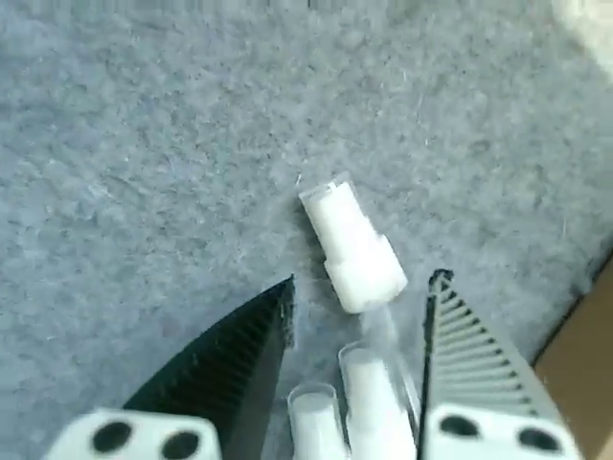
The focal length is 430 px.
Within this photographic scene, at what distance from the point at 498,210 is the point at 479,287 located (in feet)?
0.09

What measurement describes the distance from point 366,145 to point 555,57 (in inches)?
2.55

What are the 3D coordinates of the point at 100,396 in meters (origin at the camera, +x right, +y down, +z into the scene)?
(-0.074, 0.060, 0.155)

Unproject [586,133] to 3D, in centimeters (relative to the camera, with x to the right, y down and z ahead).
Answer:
(9.2, -3.1, 14.2)

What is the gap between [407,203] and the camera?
145mm

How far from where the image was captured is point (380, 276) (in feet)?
0.45

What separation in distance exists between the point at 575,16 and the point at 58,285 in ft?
0.61

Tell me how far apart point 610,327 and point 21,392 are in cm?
20.6

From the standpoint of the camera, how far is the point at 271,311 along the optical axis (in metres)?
0.12

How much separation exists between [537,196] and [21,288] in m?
0.18

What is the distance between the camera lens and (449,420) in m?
0.08

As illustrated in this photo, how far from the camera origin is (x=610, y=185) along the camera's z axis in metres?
0.15

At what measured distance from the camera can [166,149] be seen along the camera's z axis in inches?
5.41

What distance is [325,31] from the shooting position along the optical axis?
0.13 metres

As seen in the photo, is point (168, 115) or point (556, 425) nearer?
point (556, 425)

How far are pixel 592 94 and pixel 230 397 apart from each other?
0.14 m

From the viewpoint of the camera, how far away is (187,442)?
0.07 m

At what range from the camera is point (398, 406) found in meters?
0.14

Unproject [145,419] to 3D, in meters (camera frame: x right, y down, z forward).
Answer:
(-0.029, 0.034, 0.077)

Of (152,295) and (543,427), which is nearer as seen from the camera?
(543,427)
